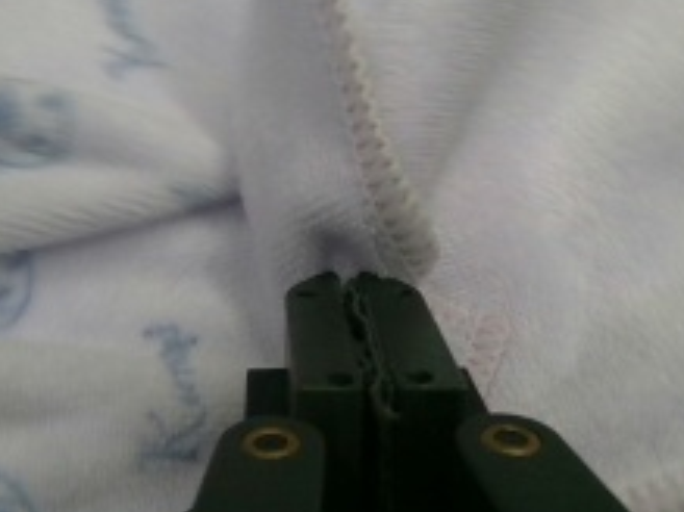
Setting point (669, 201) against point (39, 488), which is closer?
point (39, 488)

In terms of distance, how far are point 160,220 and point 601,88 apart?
0.108 metres

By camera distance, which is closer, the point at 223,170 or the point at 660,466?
the point at 660,466

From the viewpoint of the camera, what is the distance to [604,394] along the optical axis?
0.126m

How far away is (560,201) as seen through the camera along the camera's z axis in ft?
0.487

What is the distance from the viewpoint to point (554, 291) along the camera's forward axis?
135 millimetres

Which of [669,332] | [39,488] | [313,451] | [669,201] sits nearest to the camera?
[313,451]

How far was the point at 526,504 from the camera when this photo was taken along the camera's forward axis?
0.201 ft

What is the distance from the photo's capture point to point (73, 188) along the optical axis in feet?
0.435

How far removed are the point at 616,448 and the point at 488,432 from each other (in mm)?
61

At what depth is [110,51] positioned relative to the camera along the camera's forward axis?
0.162 meters

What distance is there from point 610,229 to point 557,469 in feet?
0.305

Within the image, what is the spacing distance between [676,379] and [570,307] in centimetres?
2.3

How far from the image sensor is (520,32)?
0.553 ft

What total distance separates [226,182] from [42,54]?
0.191ft

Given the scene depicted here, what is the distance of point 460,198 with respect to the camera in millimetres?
146

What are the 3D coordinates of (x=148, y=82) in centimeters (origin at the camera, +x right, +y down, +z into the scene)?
(-4.6, -4.1, 16.0)

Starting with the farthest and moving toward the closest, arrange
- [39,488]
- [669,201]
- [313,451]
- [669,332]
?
[669,201] → [669,332] → [39,488] → [313,451]

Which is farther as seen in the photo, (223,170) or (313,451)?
(223,170)

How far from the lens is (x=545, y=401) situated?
124 mm

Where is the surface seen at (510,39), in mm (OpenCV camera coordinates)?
(40, -52, 167)

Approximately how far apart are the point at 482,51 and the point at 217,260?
0.078m

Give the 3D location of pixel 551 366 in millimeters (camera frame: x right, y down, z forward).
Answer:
(38, 20, 127)
